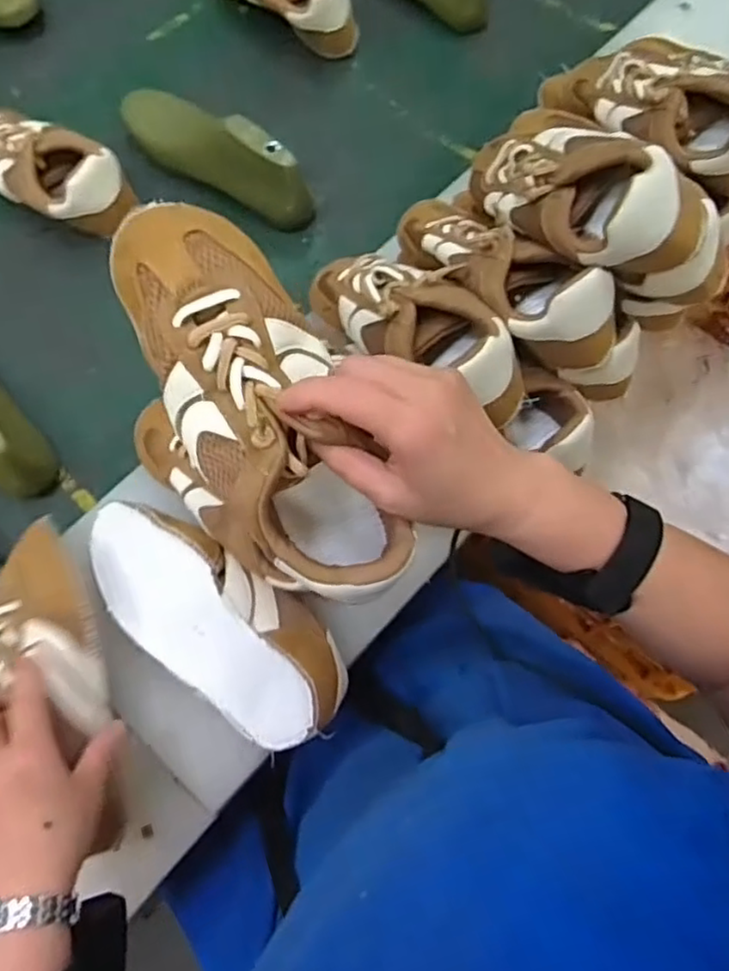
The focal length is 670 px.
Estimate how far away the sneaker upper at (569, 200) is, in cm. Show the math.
Edges: (472, 166), (700, 226)
Actual size ≈ 18.0 cm
Apparent size = √((700 − 472)² + (226 − 166)²) = 236 px
Distance from the camera = focal length × actual size ÷ apparent size = 670 × 18.0 ÷ 236 = 51.1 cm
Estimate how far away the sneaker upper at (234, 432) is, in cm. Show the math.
Edges: (153, 202), (337, 599)
Actual size ≈ 22.8 cm
Apparent size = √((337 − 153)² + (599 − 202)²) = 438 px
Distance from the camera = focal length × actual size ÷ apparent size = 670 × 22.8 ÷ 438 = 34.9 cm
